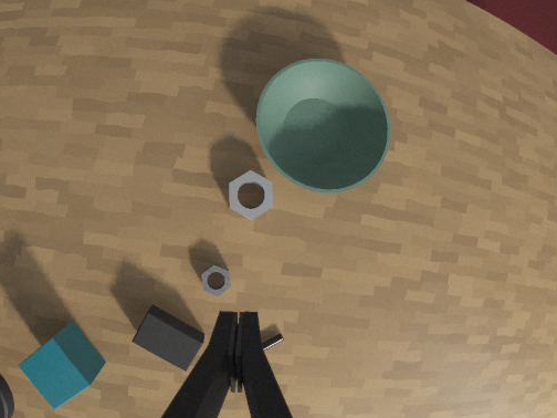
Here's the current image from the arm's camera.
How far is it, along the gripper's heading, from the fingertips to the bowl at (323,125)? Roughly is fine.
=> 9 in.
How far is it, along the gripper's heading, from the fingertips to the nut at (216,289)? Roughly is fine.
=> 6 in.
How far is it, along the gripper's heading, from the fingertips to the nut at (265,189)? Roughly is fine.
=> 8 in.
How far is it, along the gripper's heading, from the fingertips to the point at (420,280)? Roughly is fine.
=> 8 in.
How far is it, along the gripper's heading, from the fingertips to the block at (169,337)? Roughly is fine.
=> 5 in.
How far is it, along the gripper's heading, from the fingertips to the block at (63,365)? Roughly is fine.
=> 3 in.
